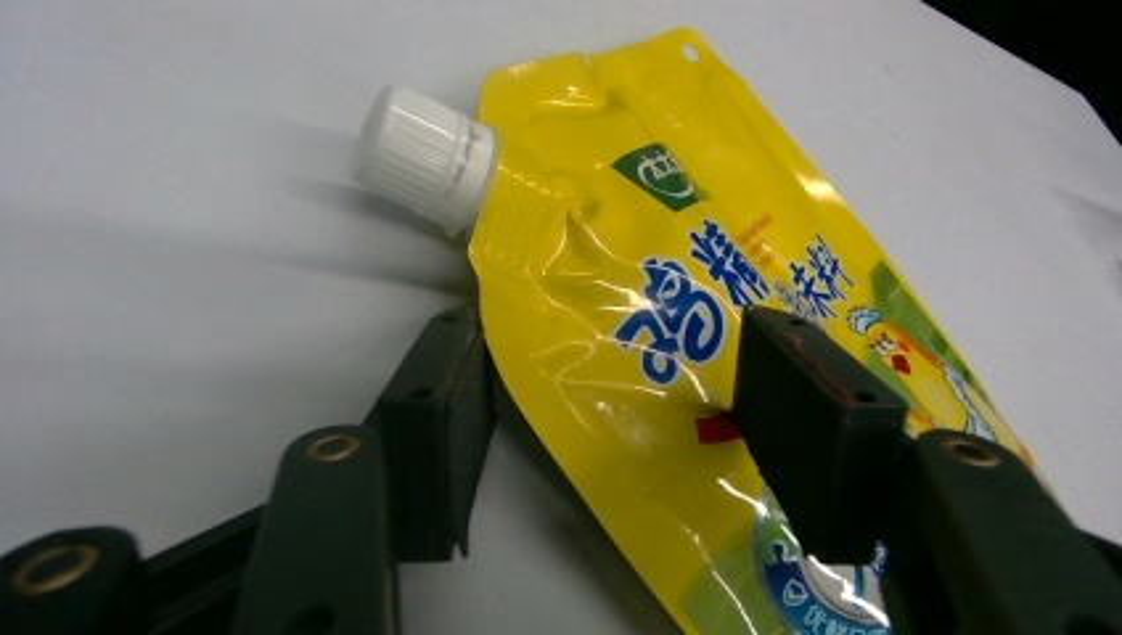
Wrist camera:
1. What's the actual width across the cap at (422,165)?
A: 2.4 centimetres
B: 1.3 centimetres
A
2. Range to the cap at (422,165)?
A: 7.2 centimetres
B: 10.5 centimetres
B
